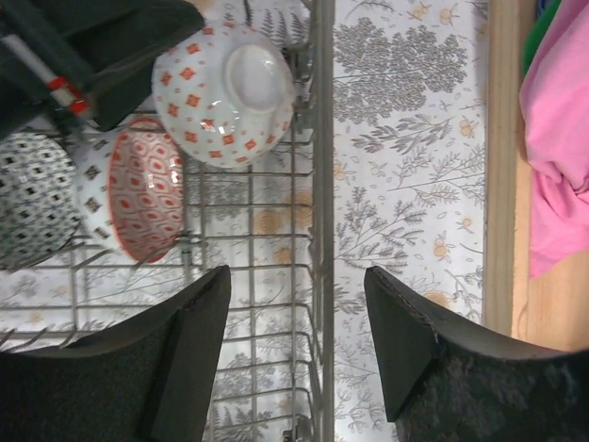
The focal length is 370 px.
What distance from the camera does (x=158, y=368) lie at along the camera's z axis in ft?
0.211

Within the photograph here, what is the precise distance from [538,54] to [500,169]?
0.355ft

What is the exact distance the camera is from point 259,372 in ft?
1.327

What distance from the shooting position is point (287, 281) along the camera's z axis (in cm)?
39.5

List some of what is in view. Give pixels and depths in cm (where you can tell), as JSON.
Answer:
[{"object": "black-and-white bowl", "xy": [31, 214]}, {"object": "red diamond bowl", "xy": [145, 194], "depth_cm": 30.8}, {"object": "orange-diamond bowl", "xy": [224, 91], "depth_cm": 25.8}]

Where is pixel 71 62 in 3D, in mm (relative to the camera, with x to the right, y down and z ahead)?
(-105, -74, 173)

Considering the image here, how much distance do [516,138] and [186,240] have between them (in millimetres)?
337

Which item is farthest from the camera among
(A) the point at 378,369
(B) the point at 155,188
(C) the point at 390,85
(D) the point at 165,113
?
(C) the point at 390,85

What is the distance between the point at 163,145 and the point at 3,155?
12.2 cm

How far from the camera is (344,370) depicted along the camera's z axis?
0.410 m

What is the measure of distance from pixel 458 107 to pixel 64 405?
1.388 ft

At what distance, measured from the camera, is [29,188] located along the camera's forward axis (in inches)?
12.06

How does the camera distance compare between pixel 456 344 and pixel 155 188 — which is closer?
pixel 456 344

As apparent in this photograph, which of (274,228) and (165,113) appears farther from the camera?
(274,228)

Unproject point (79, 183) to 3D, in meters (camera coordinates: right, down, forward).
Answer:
(-0.151, -0.027, 0.259)

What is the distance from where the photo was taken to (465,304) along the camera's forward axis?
0.410 metres

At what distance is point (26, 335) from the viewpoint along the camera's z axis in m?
0.387

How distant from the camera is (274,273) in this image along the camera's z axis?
15.51 inches
